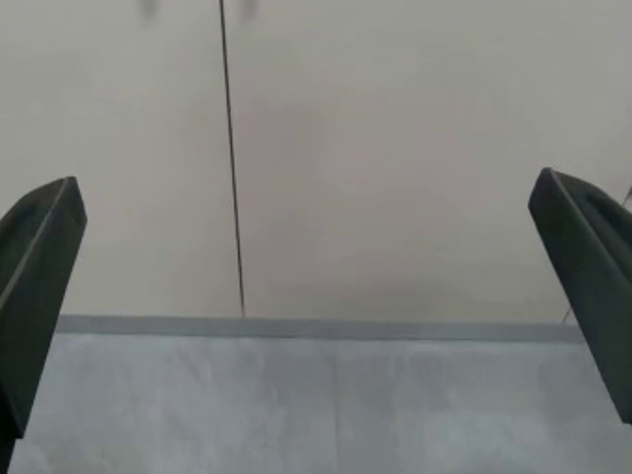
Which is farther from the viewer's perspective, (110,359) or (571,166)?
(110,359)

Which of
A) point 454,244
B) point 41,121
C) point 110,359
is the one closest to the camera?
point 41,121

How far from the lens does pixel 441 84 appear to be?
1.705 ft

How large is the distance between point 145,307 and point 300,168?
0.271 meters

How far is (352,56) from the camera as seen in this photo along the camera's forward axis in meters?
0.496

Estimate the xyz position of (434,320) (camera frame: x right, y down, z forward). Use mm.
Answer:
(139, 99, 750)

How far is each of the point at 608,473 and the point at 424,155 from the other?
44.7cm

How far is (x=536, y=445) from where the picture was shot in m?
0.746

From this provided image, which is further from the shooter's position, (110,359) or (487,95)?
(110,359)

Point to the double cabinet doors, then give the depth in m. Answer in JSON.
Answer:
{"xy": [223, 84], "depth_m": 0.506}

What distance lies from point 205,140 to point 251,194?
77 mm

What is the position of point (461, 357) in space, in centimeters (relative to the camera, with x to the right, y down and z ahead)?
(18.8, 15.8, 82.3)

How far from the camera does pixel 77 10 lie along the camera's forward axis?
451mm

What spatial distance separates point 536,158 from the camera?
1.910 ft

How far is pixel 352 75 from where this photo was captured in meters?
0.508

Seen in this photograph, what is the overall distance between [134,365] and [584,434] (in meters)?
0.560

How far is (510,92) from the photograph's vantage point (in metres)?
0.528

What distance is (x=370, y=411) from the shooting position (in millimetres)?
760
